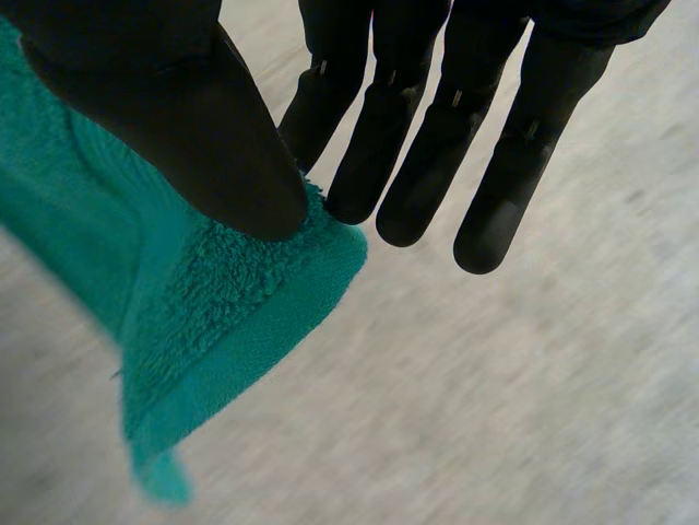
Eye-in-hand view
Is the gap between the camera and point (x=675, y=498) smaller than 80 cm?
Yes.

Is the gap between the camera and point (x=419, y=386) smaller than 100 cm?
Yes.

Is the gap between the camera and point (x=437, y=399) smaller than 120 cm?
Yes.

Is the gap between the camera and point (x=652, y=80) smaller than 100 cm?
Yes.

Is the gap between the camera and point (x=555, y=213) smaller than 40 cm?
No.

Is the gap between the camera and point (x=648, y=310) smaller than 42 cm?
No.

